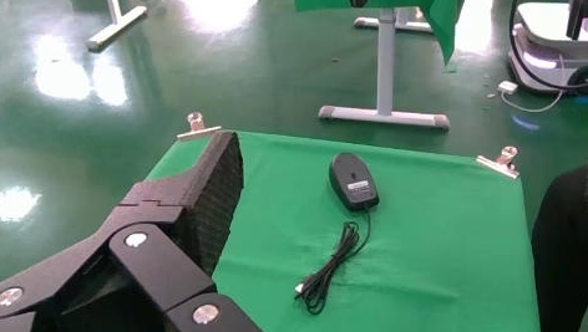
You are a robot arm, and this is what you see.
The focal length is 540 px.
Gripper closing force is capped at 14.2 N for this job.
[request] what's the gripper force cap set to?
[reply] 14.2 N
[request] Which is farther away in this picture, the mouse at <355, 180> or pixel <561, 107>?
[reply] Looks like pixel <561, 107>.
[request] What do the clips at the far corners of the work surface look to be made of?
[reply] They look like shiny metal.
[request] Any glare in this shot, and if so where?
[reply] Yes, there are bright light reflections on the shiny floor.
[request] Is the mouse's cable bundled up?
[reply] Yes, the cable is gathered into a bundle.
[request] Which object has the greater depth, pixel <333, 218> or pixel <11, 87>?
[reply] That's pixel <11, 87>.
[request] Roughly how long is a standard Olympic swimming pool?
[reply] An Olympic pool is 50 metres long.
